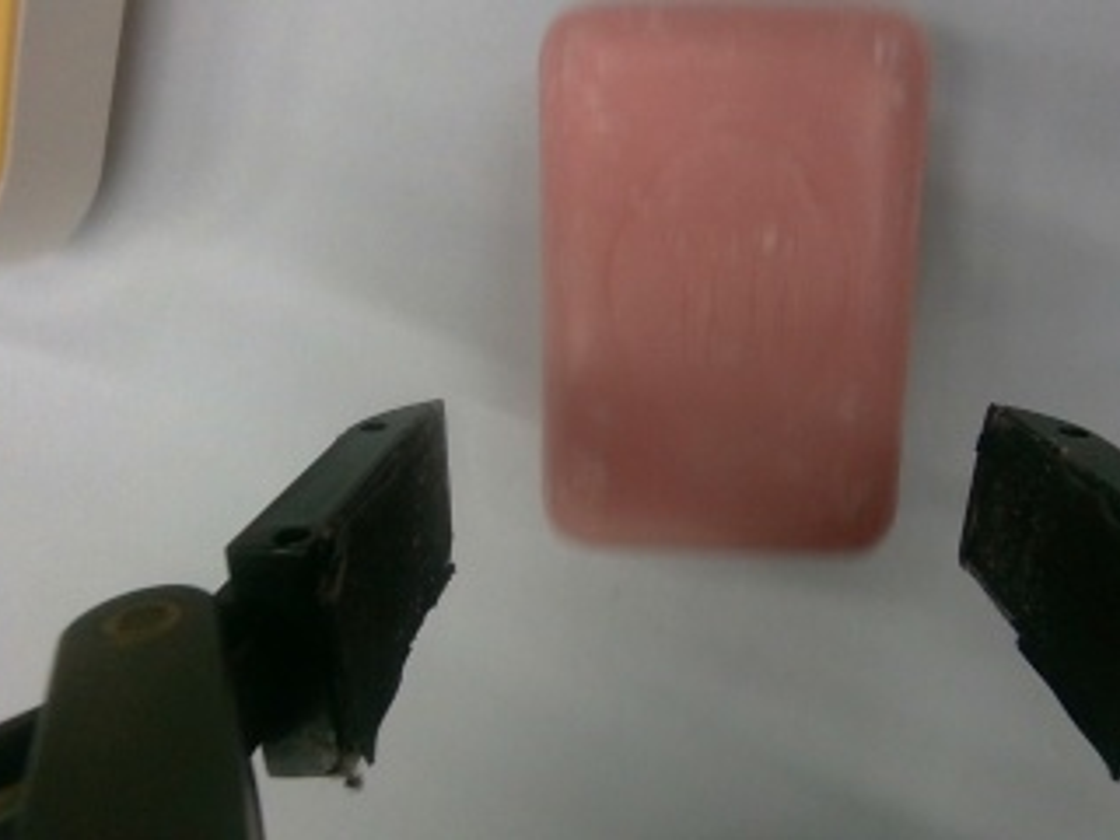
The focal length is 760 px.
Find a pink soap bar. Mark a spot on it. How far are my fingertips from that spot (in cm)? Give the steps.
Where the fingertips would meet: pixel (692, 463), depth: about 11.2 cm
Pink soap bar: pixel (733, 113), depth: about 9.9 cm
Ahead = object depth - fingertip depth = 9.9 - 11.2 = -1.3 cm
Right of the fingertips: about 0.4 cm
Down from the fingertips: about -4.6 cm
Total distance = sqrt(ahead^2 + right^2 + down^2) = sqrt((-1.3)^2 + 0.4^2 + (-4.6)^2) = 4.8 cm
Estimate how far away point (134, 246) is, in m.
0.138
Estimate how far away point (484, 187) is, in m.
0.132
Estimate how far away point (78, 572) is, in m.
0.153
